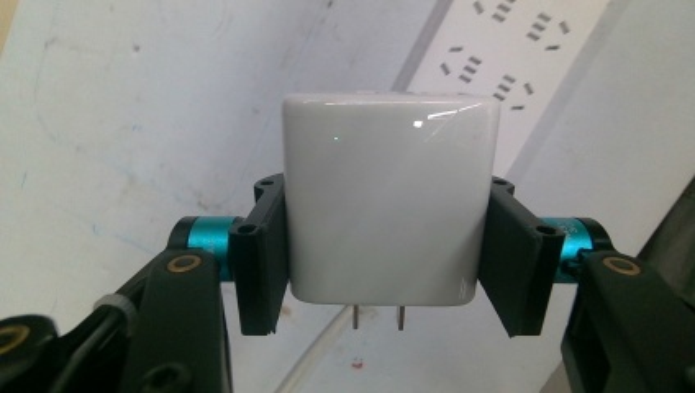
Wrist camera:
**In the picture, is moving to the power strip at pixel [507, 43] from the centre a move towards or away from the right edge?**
Towards.

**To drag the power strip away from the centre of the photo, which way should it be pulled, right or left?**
Right.

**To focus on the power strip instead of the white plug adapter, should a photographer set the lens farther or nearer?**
Farther.

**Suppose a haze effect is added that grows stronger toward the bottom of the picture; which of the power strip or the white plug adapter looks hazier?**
The white plug adapter.

